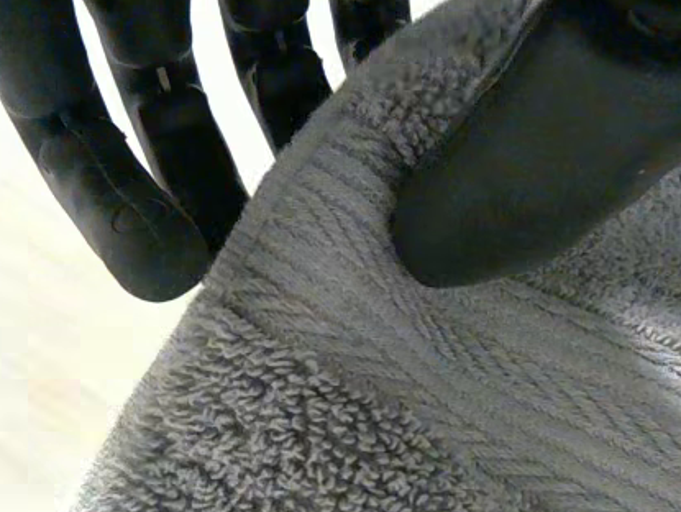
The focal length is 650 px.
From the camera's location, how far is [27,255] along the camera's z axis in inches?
24.89

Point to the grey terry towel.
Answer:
[475, 481]

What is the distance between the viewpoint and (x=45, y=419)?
0.567 metres

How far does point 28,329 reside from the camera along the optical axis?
602 mm

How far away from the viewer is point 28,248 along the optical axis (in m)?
0.635

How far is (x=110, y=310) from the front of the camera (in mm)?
605

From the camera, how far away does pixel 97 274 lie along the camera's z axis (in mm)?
624

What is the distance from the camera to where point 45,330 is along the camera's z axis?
600mm
